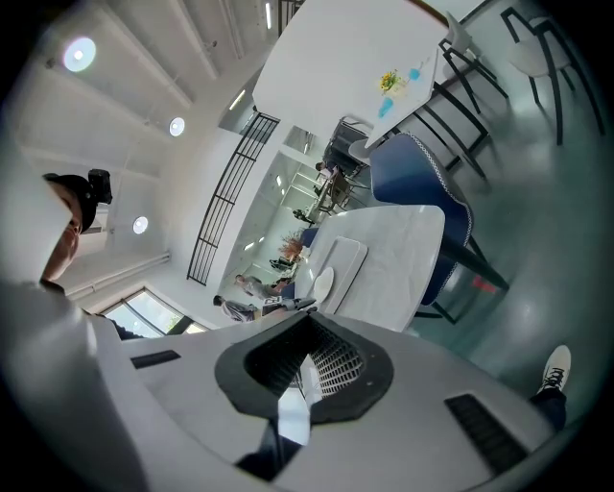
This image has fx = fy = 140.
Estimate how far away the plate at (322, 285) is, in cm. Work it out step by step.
Physical size ≈ 13.7 cm
Edge pixels: (320, 301), (326, 268)
Size in the image = √((326 - 320)² + (301 - 268)²) = 34 px
Distance from the camera = focal length × physical size / size in the image = 140 × 13.7 / 34 = 56.4 cm
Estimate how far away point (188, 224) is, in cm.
376.9
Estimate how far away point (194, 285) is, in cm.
389.6
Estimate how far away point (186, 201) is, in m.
3.63
